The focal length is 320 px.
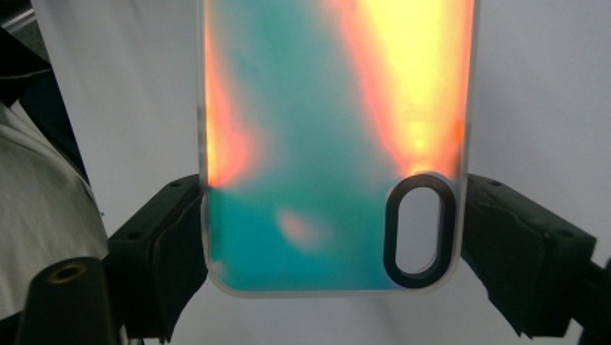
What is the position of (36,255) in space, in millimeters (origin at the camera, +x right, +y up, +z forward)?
(-187, -57, 221)

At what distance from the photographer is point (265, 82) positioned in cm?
7.7

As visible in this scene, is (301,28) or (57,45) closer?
(301,28)

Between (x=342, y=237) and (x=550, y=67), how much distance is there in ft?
0.577

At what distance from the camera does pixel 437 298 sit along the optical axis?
173 mm

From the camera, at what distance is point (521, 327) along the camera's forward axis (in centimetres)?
7.2

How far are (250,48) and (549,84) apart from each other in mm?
180

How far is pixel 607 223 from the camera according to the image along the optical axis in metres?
0.165

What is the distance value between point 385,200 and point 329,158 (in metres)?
0.018

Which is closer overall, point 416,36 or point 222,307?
point 416,36

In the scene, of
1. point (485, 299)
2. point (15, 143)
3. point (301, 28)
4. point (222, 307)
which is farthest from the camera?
point (15, 143)

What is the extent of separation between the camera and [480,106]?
0.182m

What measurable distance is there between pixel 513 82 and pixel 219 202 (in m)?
0.180

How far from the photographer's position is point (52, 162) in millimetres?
268

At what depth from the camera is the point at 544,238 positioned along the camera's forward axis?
66 millimetres

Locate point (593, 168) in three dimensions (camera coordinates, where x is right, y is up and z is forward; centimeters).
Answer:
(15.0, 0.2, 17.0)

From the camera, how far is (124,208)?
206mm
